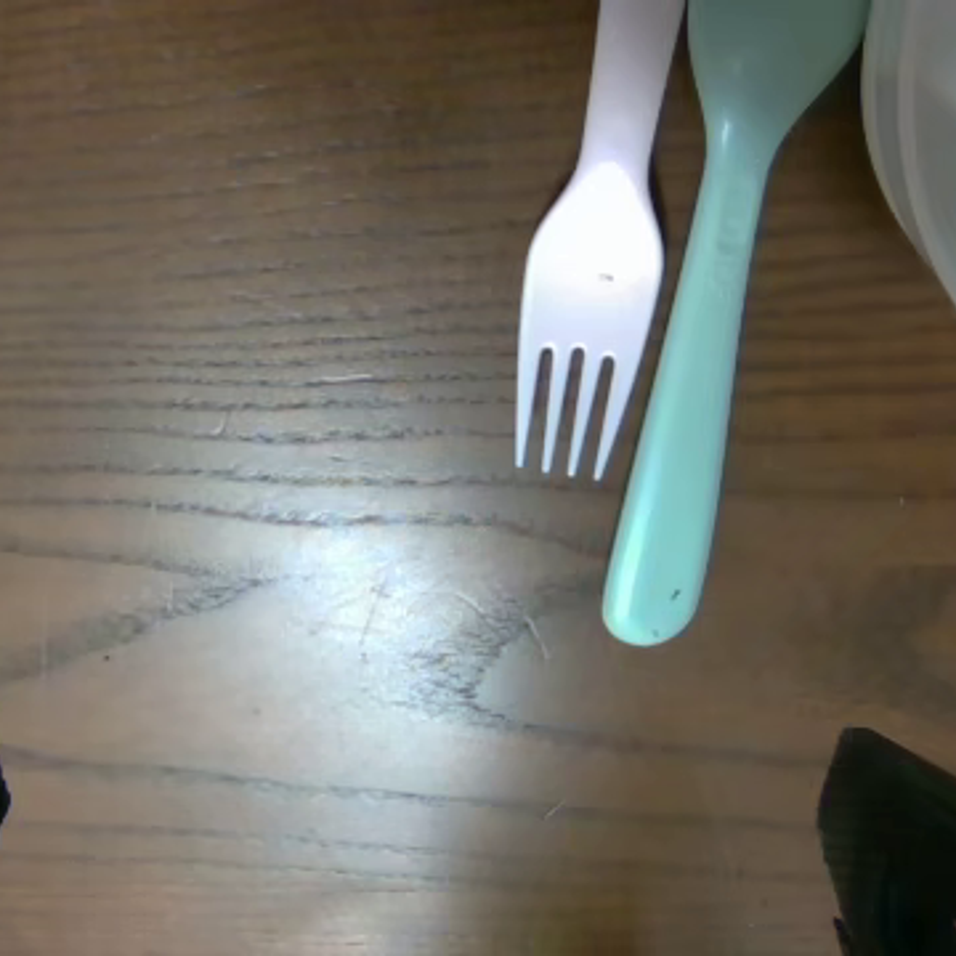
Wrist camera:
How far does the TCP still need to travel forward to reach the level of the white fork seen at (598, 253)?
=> 91 mm
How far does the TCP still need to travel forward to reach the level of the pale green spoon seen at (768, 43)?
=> 93 mm
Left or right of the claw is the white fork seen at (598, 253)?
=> right
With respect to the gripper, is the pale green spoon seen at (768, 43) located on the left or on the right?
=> right
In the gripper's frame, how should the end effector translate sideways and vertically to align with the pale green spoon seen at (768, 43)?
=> right 63 mm, then up 77 mm
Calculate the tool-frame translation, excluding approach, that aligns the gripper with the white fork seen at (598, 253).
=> right 37 mm, then up 42 mm
